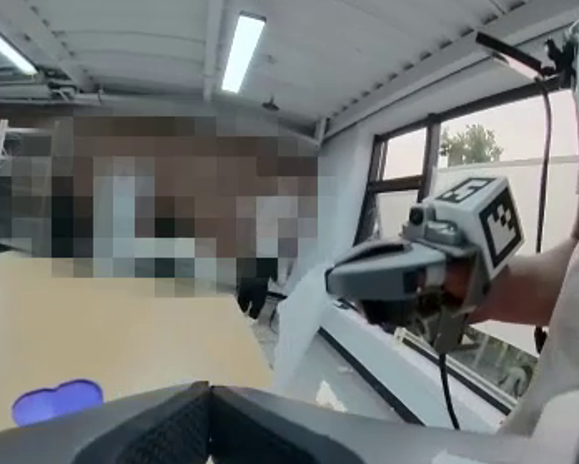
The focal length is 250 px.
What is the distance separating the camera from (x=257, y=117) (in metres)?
4.22

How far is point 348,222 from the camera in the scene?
3.50 meters

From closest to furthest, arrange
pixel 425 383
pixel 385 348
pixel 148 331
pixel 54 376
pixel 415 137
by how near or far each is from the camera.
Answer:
pixel 54 376
pixel 148 331
pixel 425 383
pixel 385 348
pixel 415 137

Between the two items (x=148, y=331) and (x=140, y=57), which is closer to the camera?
(x=148, y=331)

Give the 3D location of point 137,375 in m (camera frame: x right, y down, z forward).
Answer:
(-0.259, 0.259, 0.345)

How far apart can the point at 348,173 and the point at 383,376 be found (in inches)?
97.81

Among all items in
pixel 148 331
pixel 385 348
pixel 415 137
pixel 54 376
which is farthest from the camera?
pixel 415 137

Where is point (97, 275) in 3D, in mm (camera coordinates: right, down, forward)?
(-703, 151, 736)

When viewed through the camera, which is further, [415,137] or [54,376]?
[415,137]

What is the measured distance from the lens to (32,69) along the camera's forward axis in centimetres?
176.2

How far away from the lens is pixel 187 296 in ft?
2.74

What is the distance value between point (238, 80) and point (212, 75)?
0.52 m

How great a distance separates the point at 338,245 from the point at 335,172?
3.708 feet

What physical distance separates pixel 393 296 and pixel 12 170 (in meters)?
5.05

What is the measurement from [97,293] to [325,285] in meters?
0.73

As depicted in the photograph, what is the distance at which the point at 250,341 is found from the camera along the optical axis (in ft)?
2.12

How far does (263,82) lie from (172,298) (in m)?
3.33

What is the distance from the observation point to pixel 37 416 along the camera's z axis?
130mm

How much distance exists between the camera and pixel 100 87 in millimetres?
3163

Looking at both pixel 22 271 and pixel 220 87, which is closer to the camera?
pixel 22 271

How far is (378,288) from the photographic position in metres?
0.21

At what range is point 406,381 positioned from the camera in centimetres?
181.2

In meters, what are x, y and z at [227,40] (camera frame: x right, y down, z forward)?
(-0.519, -2.062, 2.338)
